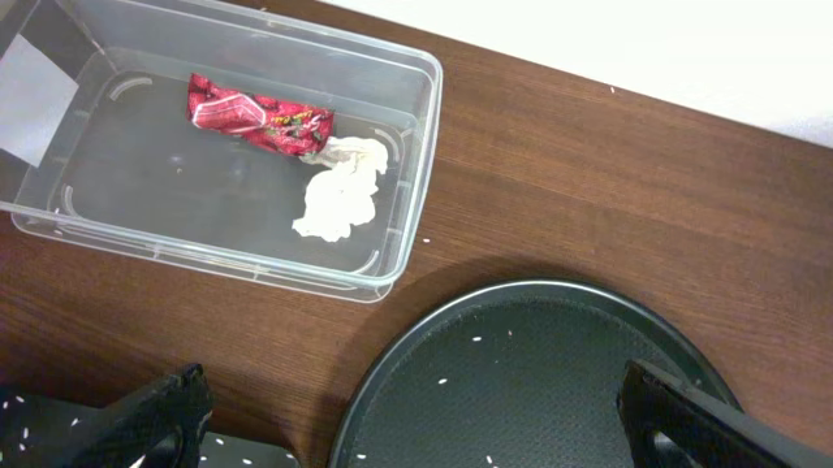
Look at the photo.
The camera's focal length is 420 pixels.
Would turning the camera left reduce the error in centring the red wrapper?
=> Yes
One statement says the red wrapper is right of the image centre; another says it is left. Which should be accepted, the second or the first?
=> The second
